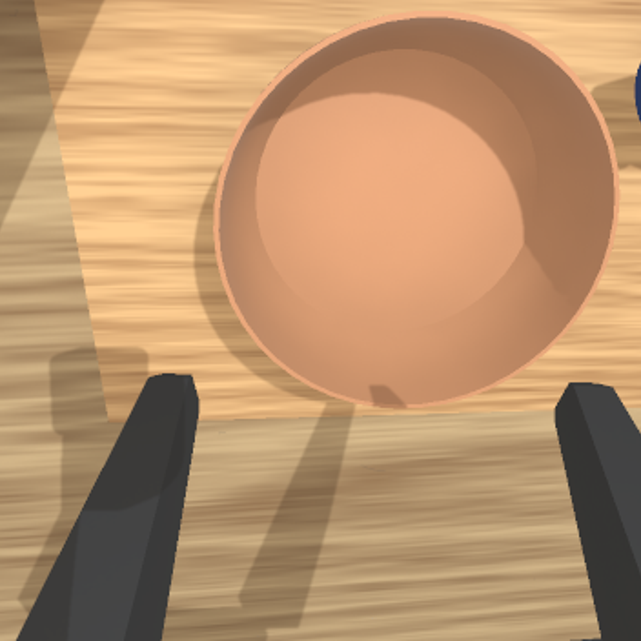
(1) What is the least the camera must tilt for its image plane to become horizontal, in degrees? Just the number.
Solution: 26
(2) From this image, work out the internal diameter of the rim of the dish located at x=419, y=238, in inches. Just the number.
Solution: 4.9
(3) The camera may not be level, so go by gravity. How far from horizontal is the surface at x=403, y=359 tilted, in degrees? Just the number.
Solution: 75
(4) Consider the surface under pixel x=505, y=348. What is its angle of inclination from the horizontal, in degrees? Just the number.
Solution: 85
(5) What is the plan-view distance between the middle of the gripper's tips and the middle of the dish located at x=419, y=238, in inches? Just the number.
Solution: 0.9
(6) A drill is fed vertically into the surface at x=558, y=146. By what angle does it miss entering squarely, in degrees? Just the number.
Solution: 71
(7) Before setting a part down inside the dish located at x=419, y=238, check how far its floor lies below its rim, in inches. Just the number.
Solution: 1.7
